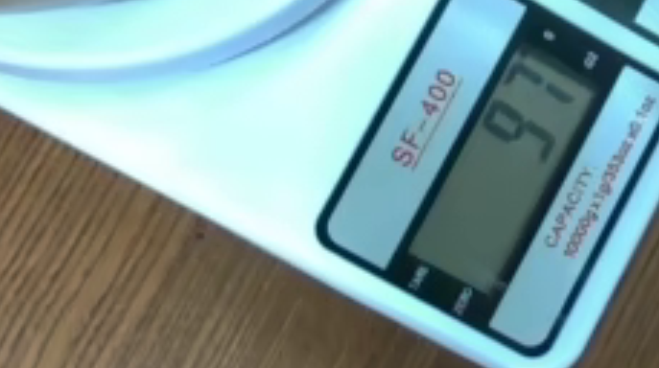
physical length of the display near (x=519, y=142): 50 millimetres
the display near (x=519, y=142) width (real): 20 millimetres
